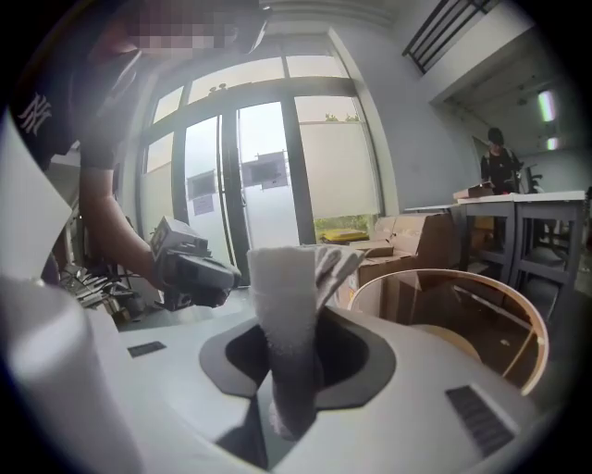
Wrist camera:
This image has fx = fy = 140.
**What's the depth to pixel (236, 266)?**
The photo places pixel (236, 266) at a depth of 1.62 meters.

**What depth would a depth sensor at the camera report for pixel (347, 182)?**
The camera sees pixel (347, 182) at a depth of 1.60 meters.

**Using depth, how far is pixel (353, 205) from pixel (236, 266)?**
The distance of pixel (353, 205) from pixel (236, 266) is about 1.63 meters.

**How far back from the lens is pixel (366, 178)?**
In this image, the depth of pixel (366, 178) is roughly 1.60 meters.

**Tell me if pixel (396, 155) is farther away than pixel (272, 255). Reply YES or NO.**
YES.

**distance camera pixel (398, 257)**
The camera sees pixel (398, 257) at a depth of 0.64 meters.

**Tell me the distance from the camera to pixel (353, 205).**
Pixel (353, 205) sits 1.63 meters from the camera.

**How much is the distance from pixel (347, 182) to pixel (396, 155)?**
Pixel (396, 155) lies at a distance from pixel (347, 182) of about 0.66 meters.

